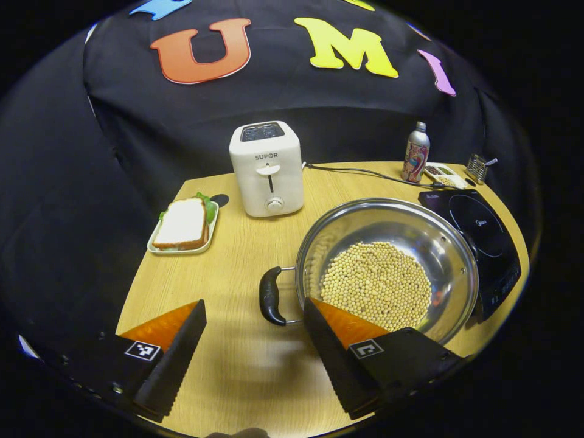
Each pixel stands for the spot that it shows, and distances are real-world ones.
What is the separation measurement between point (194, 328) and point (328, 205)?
349mm

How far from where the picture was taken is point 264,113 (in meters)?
0.464

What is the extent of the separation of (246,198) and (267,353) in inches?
11.02

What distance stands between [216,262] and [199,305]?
0.583 ft

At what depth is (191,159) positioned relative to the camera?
1.673 feet

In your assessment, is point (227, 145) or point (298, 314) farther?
point (227, 145)

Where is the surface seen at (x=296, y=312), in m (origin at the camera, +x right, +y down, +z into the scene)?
(0.011, 0.139, 0.231)

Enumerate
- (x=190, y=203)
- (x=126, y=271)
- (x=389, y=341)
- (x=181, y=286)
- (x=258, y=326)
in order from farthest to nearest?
(x=126, y=271)
(x=190, y=203)
(x=181, y=286)
(x=258, y=326)
(x=389, y=341)

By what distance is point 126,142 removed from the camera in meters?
0.386

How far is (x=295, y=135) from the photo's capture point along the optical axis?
31.0 centimetres

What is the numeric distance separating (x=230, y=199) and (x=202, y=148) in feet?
0.757

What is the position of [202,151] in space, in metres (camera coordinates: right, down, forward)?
(-0.256, -0.231, 0.502)

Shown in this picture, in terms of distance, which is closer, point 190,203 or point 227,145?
point 190,203

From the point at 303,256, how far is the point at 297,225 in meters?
0.136

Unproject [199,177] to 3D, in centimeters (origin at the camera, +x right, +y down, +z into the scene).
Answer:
(-28.9, -15.2, 55.8)

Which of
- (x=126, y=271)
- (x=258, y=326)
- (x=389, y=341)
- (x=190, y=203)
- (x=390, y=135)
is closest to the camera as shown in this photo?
(x=389, y=341)

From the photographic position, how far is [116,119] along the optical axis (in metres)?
0.320

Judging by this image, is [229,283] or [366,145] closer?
[229,283]

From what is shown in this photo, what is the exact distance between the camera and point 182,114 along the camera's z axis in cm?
40.3

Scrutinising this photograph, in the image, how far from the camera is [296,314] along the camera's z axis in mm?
229

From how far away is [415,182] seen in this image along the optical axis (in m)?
0.446

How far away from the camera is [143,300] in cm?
22.0

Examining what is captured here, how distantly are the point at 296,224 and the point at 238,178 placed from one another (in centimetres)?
14.0
